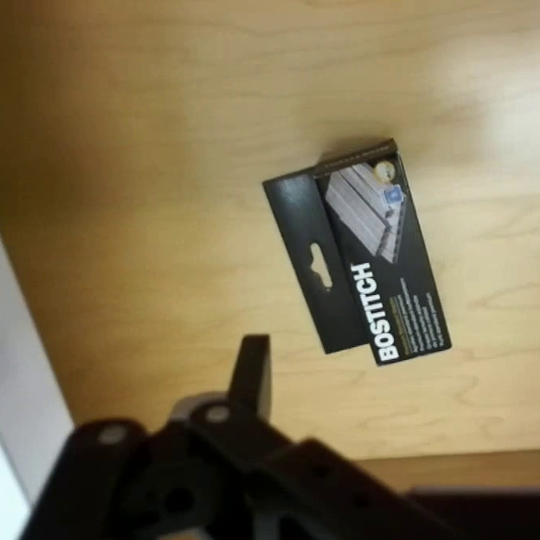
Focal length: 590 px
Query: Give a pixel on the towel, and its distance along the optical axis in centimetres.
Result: not visible
Query: Where in the image do you see a black box, and how far from the camera (in centimetres)?
Result: (x=360, y=251), 30.5 centimeters
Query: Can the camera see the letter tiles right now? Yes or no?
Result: no
